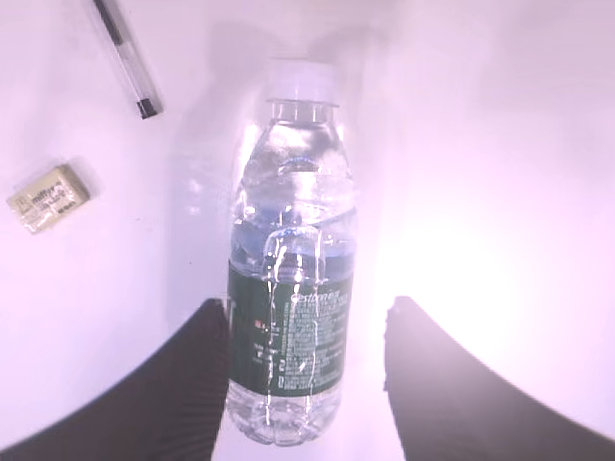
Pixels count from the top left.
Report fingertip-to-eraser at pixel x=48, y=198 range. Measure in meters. 0.176
